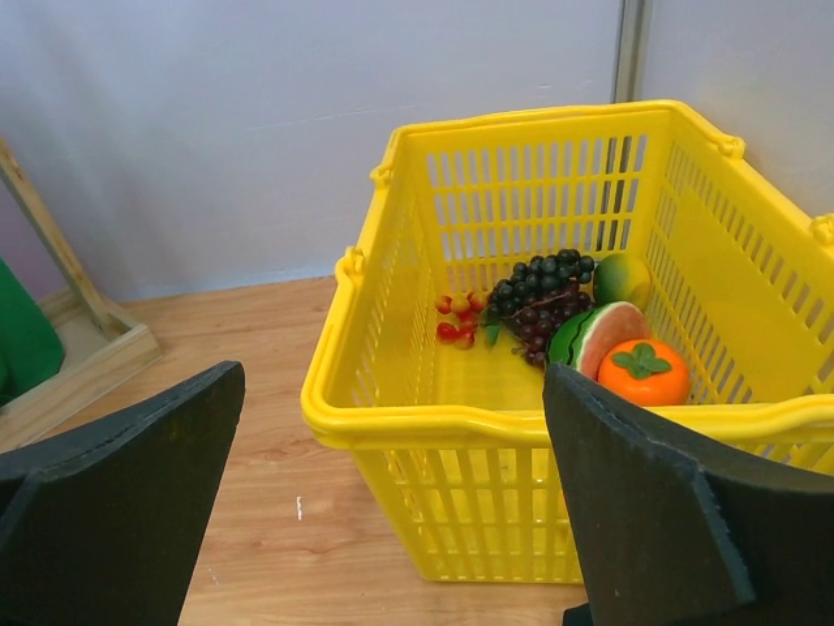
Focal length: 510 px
the watermelon slice near column 589, row 335 along-axis offset from fingertips	0.227 metres.
the orange persimmon distance (gripper tips)	0.395 metres.
the basket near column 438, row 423 L-R distance from jaws	Right: 0.018 metres.
fingertip plane to the basket	0.031 metres.
the watermelon slice near column 589, row 335 horizontal side vs hand	Right.
